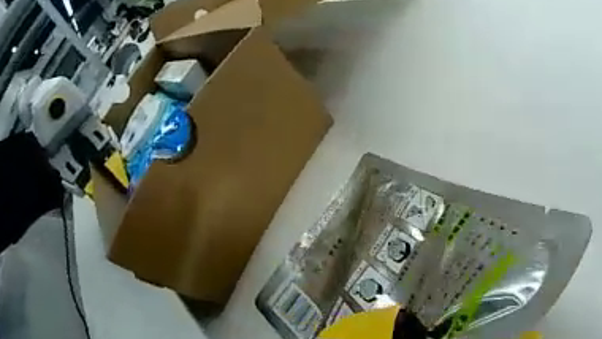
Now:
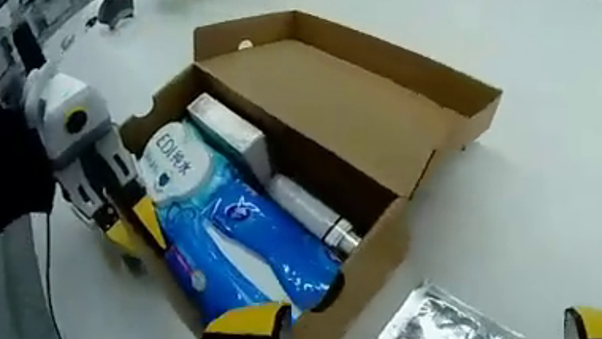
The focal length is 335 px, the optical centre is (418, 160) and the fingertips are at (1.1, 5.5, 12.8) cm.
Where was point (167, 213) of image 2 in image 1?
[133, 162]
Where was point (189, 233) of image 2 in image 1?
[141, 166]
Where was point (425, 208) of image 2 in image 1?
[360, 76]
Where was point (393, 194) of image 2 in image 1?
[247, 29]
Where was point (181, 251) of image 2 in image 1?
[132, 181]
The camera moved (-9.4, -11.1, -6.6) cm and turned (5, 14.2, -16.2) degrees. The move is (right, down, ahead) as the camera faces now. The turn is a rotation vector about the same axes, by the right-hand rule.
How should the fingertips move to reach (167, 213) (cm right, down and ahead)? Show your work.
Same point in image 1: (133, 162)
Lens distortion: too large to triangulate
Estimated depth ≈ 22.7 cm
Right of the camera ≈ -21.9 cm
Down from the camera ≈ 4.6 cm
Offset = (right, down, depth) - fingertips = (-21.9, 4.6, 22.7) - (1.1, 5.5, 12.8) = (-23.0, -0.9, 9.9) cm
Between the fingers? no
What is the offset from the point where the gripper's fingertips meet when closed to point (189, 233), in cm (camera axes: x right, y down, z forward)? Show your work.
Same point in image 1: (141, 166)
Lens distortion: too large to triangulate
Estimated depth ≈ 21.4 cm
Right of the camera ≈ -18.1 cm
Down from the camera ≈ 5.8 cm
Offset = (right, down, depth) - fingertips = (-18.1, 5.8, 21.4) - (1.1, 5.5, 12.8) = (-19.2, 0.3, 8.6) cm
Between the fingers? no
